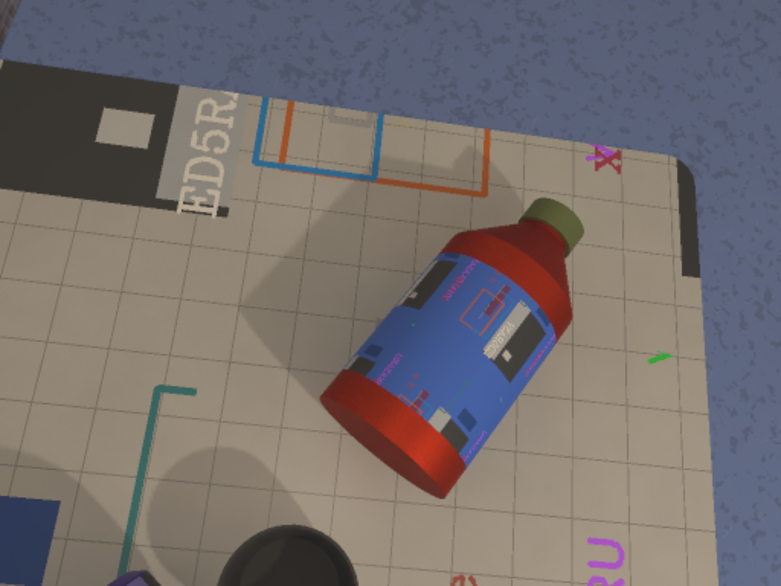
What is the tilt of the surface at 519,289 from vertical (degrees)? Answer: 83
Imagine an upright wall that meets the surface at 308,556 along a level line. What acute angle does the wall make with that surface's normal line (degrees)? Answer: 0
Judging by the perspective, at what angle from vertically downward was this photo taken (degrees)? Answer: 19
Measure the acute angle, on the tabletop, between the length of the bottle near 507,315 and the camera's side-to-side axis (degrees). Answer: 52
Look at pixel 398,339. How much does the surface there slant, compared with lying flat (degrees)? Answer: 41
